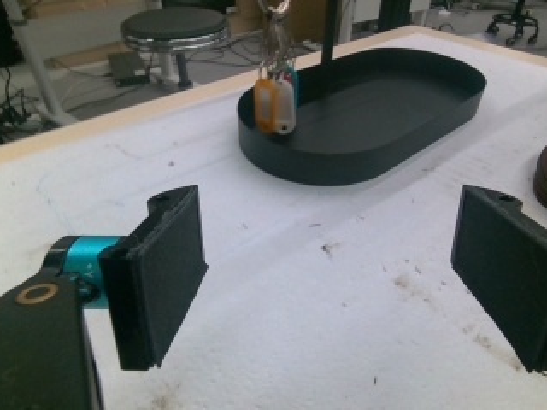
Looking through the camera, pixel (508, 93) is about 42.6 centimetres away.
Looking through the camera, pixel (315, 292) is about 21.3 centimetres away.
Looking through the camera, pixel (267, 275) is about 22.3 centimetres away.
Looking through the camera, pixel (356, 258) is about 23.2 centimetres away.
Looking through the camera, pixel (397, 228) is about 25.3 centimetres away.
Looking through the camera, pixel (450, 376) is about 17.4 centimetres away.
